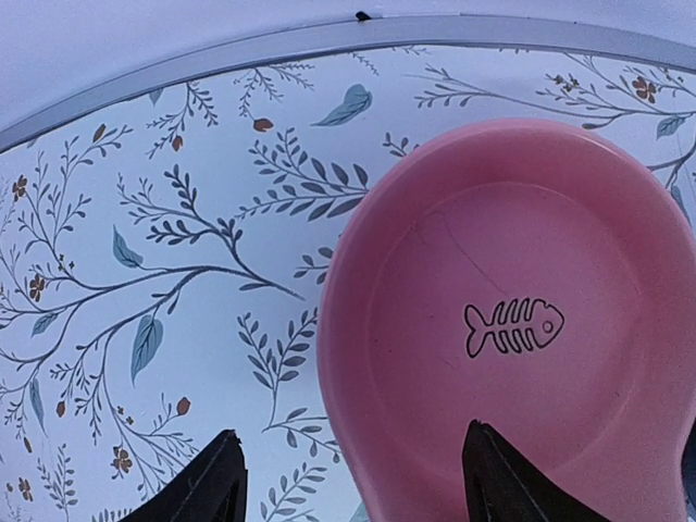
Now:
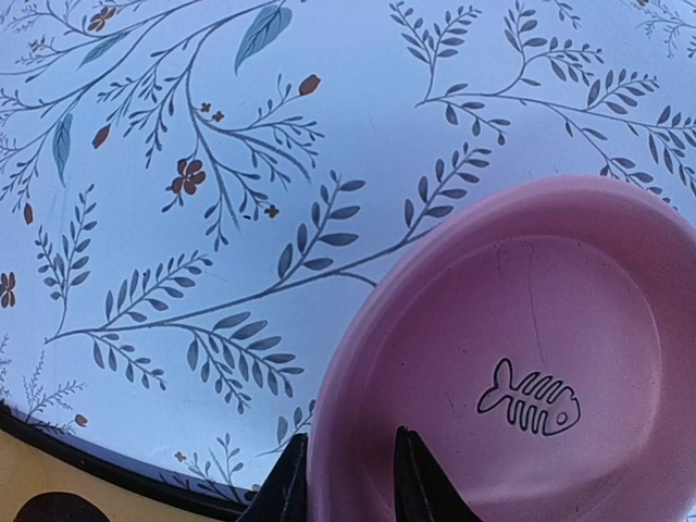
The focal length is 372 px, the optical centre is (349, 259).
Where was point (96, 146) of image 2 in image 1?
[59, 415]
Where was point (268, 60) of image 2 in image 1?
[152, 377]
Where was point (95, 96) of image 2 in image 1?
[48, 371]
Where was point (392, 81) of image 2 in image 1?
[242, 408]
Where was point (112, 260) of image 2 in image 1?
[90, 498]
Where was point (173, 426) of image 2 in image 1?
out of view
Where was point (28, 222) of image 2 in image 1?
[29, 451]
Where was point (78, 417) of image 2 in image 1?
out of view
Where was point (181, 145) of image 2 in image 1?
[112, 436]
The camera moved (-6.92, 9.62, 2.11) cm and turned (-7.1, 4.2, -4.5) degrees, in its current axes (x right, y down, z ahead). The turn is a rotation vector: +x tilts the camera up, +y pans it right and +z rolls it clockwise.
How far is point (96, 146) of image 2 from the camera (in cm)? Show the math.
In image 1: (59, 415)
Lens distortion: too large to triangulate
Estimated depth ≈ 11.7 cm
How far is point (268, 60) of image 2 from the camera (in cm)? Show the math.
In image 1: (152, 377)
Lens distortion: too large to triangulate
Estimated depth ≈ 11.6 cm
